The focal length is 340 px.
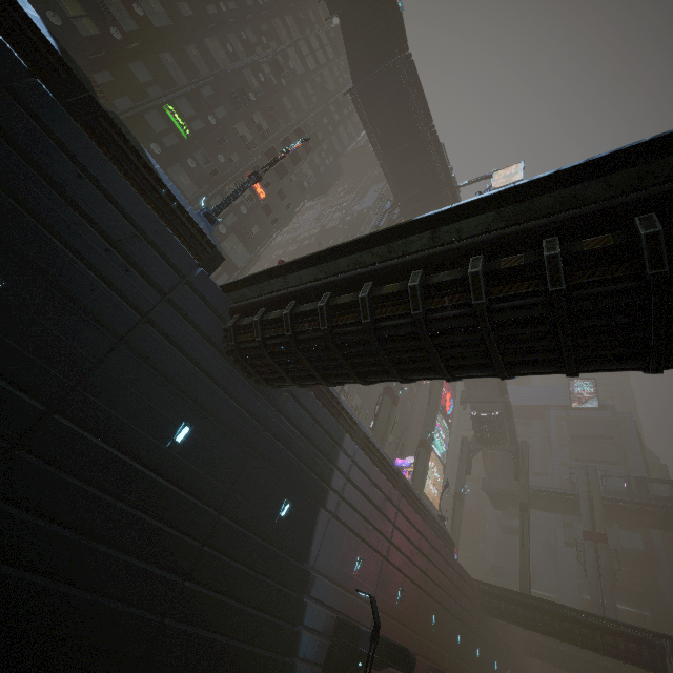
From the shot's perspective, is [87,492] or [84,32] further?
[84,32]

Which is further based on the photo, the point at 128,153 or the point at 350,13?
the point at 350,13

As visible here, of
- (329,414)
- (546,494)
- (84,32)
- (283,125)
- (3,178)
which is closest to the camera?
(3,178)

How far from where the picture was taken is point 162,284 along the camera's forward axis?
10.5 m

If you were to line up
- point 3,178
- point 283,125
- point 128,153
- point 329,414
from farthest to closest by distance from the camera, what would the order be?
point 283,125, point 329,414, point 128,153, point 3,178

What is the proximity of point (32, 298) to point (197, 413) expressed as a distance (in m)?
5.36

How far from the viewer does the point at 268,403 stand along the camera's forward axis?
13664 mm

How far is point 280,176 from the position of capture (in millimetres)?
30750

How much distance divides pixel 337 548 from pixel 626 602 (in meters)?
50.9

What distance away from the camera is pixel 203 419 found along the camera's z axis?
11.3 meters

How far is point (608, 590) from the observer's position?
34375 mm

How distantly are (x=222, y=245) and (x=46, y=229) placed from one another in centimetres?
1870

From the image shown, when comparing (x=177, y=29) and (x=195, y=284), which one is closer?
(x=195, y=284)

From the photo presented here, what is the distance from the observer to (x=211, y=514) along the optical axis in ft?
35.8

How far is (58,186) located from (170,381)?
5889mm

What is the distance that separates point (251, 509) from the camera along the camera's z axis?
488 inches

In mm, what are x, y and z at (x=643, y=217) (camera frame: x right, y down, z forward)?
(5085, -1980, 5582)

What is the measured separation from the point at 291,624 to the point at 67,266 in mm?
14846

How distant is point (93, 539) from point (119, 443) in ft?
7.66

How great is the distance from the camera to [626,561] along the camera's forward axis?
45156 mm

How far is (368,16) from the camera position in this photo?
89.0 ft

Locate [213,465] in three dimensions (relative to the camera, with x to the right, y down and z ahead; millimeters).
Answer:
(-4150, 4363, 11398)

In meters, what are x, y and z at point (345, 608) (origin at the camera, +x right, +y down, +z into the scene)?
(0.42, 12.65, 15.66)
